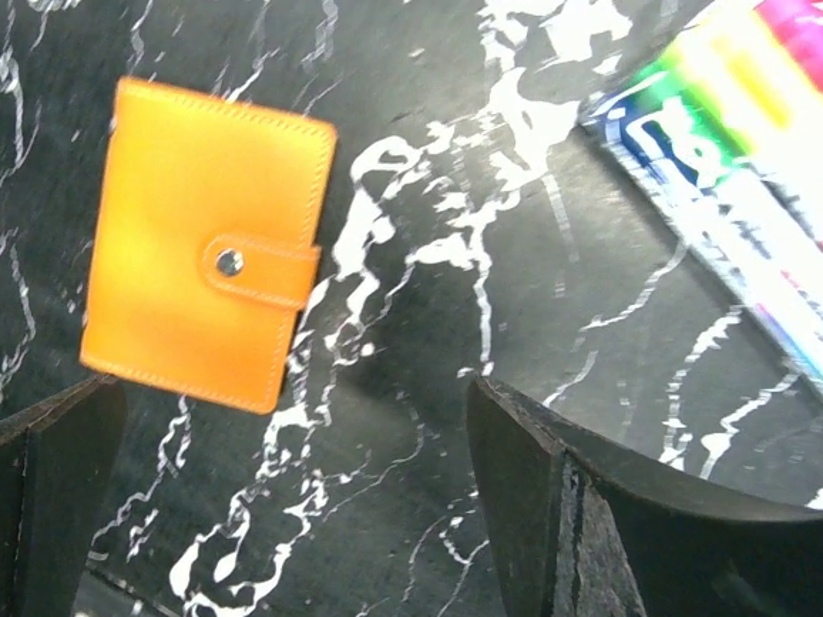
Mirror the photo across its vertical centre line. From the wallet near 218,164, which way is the marker pack near 759,126 now, left or right?
left

Scanning the image column by column from left to right, which do you reach first, the wallet near 218,164 or the marker pack near 759,126?
the wallet

